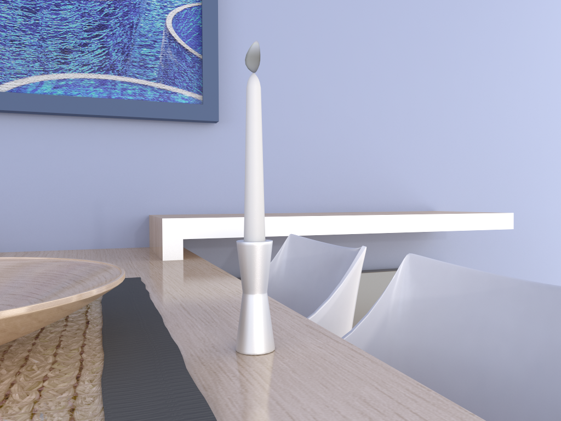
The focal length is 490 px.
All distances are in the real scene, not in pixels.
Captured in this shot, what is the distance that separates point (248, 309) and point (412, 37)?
201 cm

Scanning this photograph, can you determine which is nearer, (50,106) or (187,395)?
(187,395)

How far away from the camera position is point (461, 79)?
2308 millimetres

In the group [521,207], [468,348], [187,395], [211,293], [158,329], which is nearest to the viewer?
[187,395]

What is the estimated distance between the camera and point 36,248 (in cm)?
171

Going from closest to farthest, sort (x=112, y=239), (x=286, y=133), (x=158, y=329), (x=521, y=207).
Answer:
1. (x=158, y=329)
2. (x=112, y=239)
3. (x=286, y=133)
4. (x=521, y=207)

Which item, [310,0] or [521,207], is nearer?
[310,0]

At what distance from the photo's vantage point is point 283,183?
2.01 m

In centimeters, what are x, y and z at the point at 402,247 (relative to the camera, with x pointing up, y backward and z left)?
(-17, -221, -55)

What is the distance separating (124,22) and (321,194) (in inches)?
39.7

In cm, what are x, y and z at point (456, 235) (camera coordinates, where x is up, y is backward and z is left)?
(-12, -231, -83)

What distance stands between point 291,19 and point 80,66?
2.82ft

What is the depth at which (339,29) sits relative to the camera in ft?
6.85

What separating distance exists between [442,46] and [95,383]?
225 cm

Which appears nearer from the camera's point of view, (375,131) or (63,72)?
(63,72)

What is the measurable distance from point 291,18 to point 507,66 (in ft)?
3.76

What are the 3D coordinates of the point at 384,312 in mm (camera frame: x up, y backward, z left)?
(-179, -857, -183)

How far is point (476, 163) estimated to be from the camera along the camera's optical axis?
234 cm

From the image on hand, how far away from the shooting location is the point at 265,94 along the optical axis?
6.50ft

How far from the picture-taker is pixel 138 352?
531 millimetres

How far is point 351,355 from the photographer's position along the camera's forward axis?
1.73 ft

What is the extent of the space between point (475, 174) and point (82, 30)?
5.93 ft

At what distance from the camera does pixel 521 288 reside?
2.30ft
